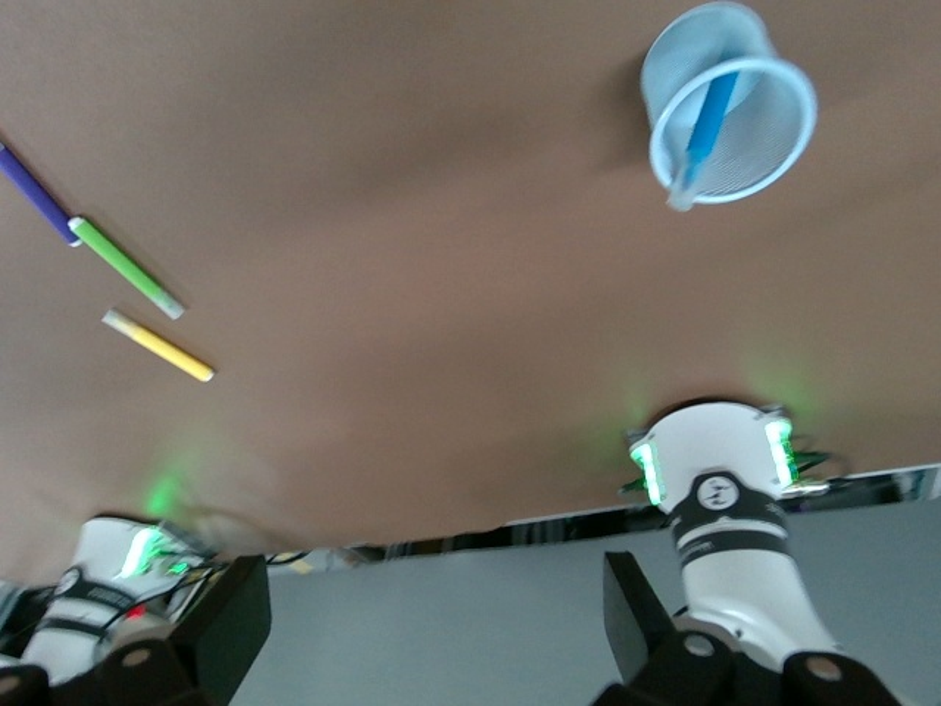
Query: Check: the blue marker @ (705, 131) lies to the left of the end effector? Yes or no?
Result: no
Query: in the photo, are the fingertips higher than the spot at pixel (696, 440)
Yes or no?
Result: no
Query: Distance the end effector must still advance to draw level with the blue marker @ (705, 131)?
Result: 21.4 cm
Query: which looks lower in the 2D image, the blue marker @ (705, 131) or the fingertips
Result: the fingertips
